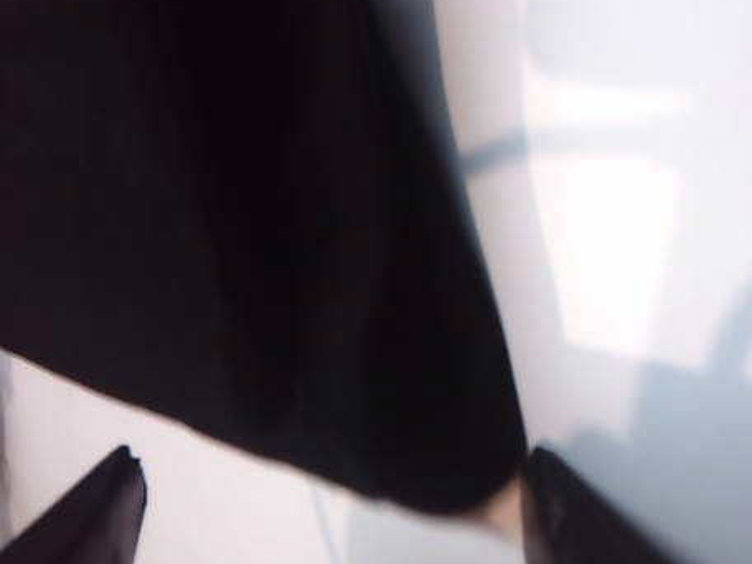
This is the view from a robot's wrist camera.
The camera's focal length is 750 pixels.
| axial distance tip to the T-shirt at column 427, row 441 | 2 cm. |
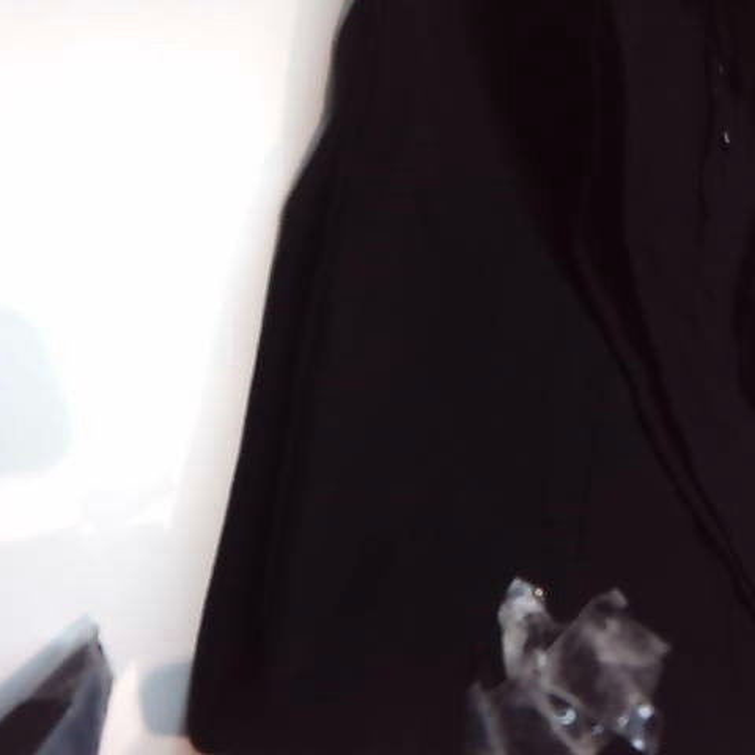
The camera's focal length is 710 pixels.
| axial distance tip to the T-shirt at column 496, row 392 | 11 cm. |
